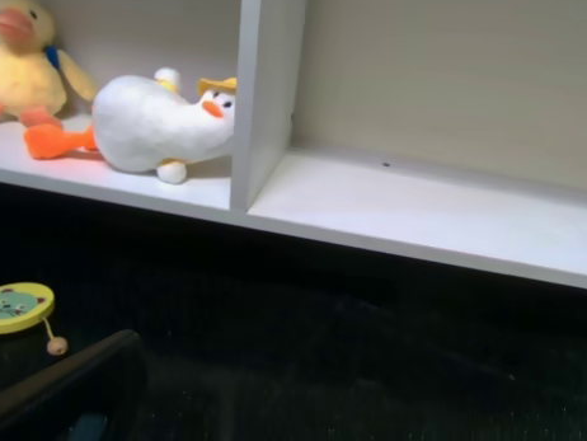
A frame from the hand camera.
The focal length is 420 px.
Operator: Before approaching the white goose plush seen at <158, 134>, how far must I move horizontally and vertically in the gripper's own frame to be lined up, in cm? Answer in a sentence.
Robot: In the end effector's frame, pointing the fingers straight at the white goose plush seen at <158, 134> calls for a shift of 14.5 cm to the left and 2.0 cm down.
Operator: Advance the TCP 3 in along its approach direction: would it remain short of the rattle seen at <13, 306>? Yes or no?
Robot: Yes.
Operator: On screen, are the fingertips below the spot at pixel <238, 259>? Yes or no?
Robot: Yes.
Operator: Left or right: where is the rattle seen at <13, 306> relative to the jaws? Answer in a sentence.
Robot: Compared with the jaws, the rattle seen at <13, 306> is off to the left.
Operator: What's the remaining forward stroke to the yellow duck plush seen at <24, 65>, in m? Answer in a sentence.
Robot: Ignoring sideways offset, the yellow duck plush seen at <24, 65> is ahead of the fingertips along the gripper's axis by 0.319 m.
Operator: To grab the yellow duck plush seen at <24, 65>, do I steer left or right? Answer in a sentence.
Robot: With the gripper as reference, the yellow duck plush seen at <24, 65> sits to the left.
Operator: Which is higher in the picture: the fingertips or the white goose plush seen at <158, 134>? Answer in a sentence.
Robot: The white goose plush seen at <158, 134> is higher in the picture.
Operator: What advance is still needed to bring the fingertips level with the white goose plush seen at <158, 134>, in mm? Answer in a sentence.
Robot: Projected onto the approach axis, the distance from the fingertips to the white goose plush seen at <158, 134> comes to 230 mm.
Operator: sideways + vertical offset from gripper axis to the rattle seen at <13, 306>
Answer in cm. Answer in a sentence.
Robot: The alignment correction needed for the rattle seen at <13, 306> in gripper coordinates is 23.7 cm to the left and 12.2 cm down.
